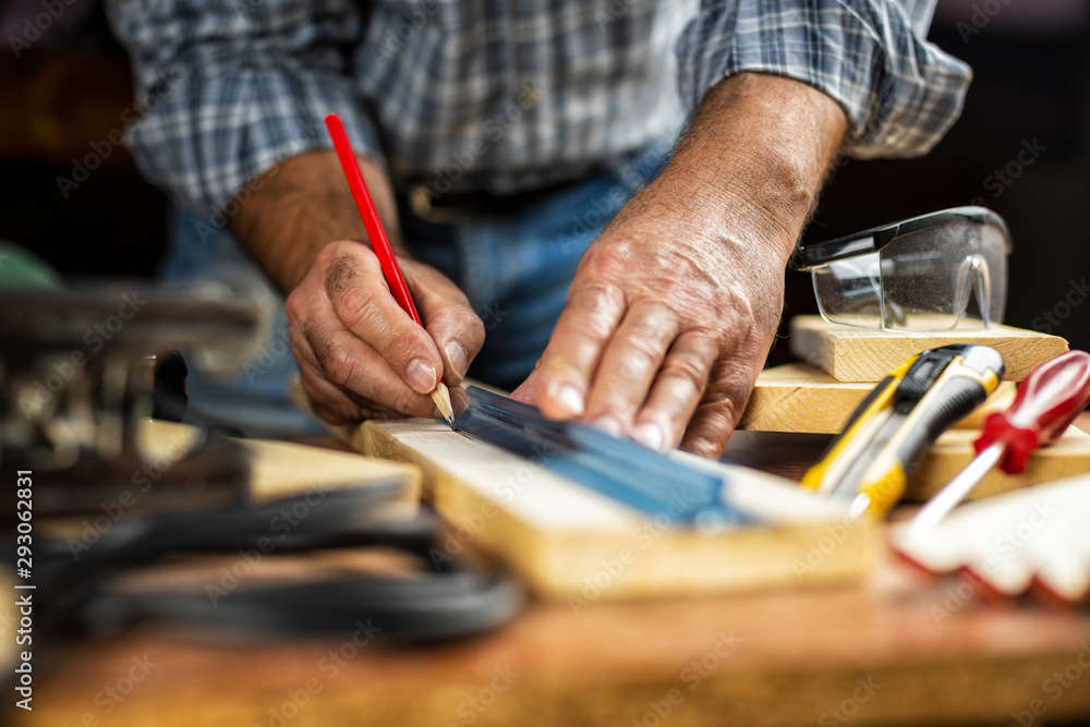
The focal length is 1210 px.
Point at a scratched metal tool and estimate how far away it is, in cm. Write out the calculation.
Pixel: (603, 462)
Endpoints: (465, 410), (753, 523)
Size in the image = √((753 − 465)² + (523 − 410)²) = 309 px
True size ≈ 11.7 cm
Distance = focal length × true size ÷ size in the image = 1210 × 11.7 ÷ 309 = 45.8 cm
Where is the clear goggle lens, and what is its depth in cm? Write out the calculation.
Pixel: (920, 281)
Endpoints: (818, 299), (1005, 266)
Size in the image = √((1005 − 818)² + (299 − 266)²) = 190 px
True size ≈ 10.2 cm
Distance = focal length × true size ÷ size in the image = 1210 × 10.2 ÷ 190 = 65.0 cm
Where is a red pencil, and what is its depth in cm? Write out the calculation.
Pixel: (380, 244)
Endpoints: (330, 113), (452, 427)
Size in the image = √((452 − 330)² + (427 − 113)²) = 337 px
True size ≈ 18.0 cm
Distance = focal length × true size ÷ size in the image = 1210 × 18.0 ÷ 337 = 64.6 cm
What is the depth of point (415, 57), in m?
0.832
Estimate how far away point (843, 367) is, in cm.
59.8
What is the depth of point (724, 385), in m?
0.575
